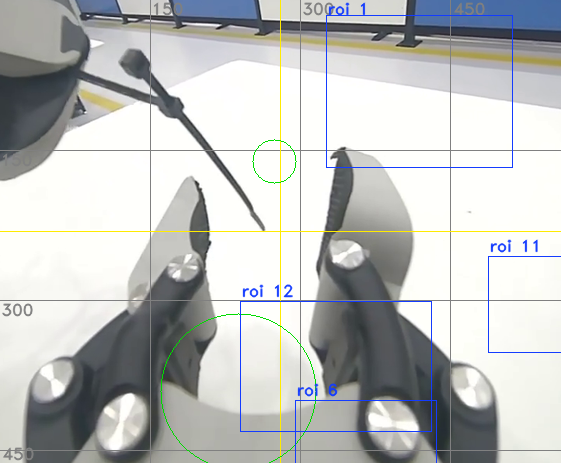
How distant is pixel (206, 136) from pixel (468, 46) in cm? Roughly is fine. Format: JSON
{"estimate_cm": 213}
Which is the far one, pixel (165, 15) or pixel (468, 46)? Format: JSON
{"estimate": "pixel (165, 15)"}
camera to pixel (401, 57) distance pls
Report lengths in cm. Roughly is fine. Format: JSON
{"estimate_cm": 199}
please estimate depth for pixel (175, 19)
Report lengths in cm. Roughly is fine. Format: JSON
{"estimate_cm": 319}
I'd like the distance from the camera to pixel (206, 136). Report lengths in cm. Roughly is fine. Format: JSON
{"estimate_cm": 45}
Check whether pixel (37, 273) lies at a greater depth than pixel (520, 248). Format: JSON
{"estimate": true}
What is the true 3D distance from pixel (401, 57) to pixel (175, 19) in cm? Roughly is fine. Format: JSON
{"estimate_cm": 237}
